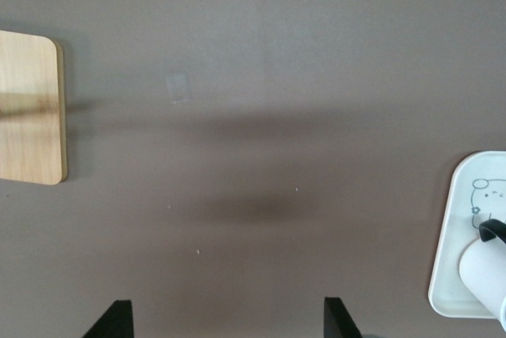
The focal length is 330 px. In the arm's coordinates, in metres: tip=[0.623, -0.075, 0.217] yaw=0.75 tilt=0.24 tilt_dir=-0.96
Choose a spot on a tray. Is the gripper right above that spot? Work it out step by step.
Tray: at (462, 221)
Where the gripper would land: (248, 174)
Gap right in the image ≈ 0.256 m
Gap up in the image ≈ -0.062 m
Image right, in the arm's axes = (cos(yaw), sin(yaw)) = (cos(0.75), sin(0.75)) = (0.732, 0.682)
Image up, in the arm's axes = (-sin(yaw), cos(yaw)) = (-0.682, 0.732)
Move = gap right × image right + gap up × image up = 0.256 × (0.732, 0.682) + (-0.062) × (-0.682, 0.732) = (0.230, 0.129) m
Target = tip + move = (0.623, -0.075) + (0.230, 0.129) = (0.853, 0.054) m
Length of the move = √(0.230² + 0.129²) = 0.264 m
Lined up (within 0.02 m)? 0.264 ≥ 0.02, so no
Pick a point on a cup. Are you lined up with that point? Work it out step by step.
Cup: at (491, 276)
Where the gripper would land: (248, 174)
Gap right in the image ≈ 0.263 m
Gap up in the image ≈ -0.102 m
Image right, in the arm's axes = (cos(yaw), sin(yaw)) = (cos(0.75), sin(0.75)) = (0.732, 0.682)
Image up, in the arm's axes = (-sin(yaw), cos(yaw)) = (-0.682, 0.732)
Move = gap right × image right + gap up × image up = 0.263 × (0.732, 0.682) + (-0.102) × (-0.682, 0.732) = (0.262, 0.105) m
Target = tip + move = (0.623, -0.075) + (0.262, 0.105) = (0.885, 0.030) m
Length of the move = √(0.262² + 0.105²) = 0.282 m
Lined up (within 0.02 m)? 0.282 ≥ 0.02, so no
